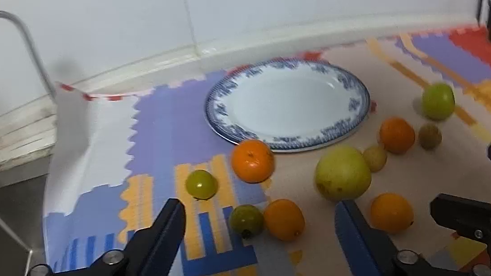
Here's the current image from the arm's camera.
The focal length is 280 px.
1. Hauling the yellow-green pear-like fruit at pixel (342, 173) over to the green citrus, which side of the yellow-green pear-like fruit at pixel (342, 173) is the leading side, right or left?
Left
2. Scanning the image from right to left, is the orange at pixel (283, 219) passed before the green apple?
No
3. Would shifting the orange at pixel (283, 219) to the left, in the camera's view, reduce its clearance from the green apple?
No
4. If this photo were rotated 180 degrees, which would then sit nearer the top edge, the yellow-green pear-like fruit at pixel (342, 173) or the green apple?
The yellow-green pear-like fruit
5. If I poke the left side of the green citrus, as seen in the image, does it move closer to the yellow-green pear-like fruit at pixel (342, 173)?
Yes
